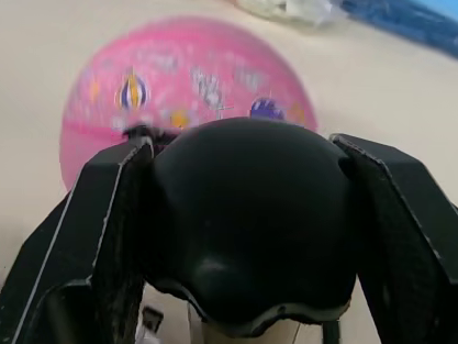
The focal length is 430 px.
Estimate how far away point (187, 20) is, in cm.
28.9
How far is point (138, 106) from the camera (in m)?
0.253
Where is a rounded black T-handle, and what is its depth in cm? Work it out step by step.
Pixel: (250, 201)
Edges: (143, 225), (351, 229)
Span in the image = √((351 - 143)² + (229 - 225)²) = 208 px
True span ≈ 3.7 cm
Depth = focal length × true span / span in the image = 430 × 3.7 / 208 = 7.6 cm
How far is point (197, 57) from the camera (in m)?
0.265
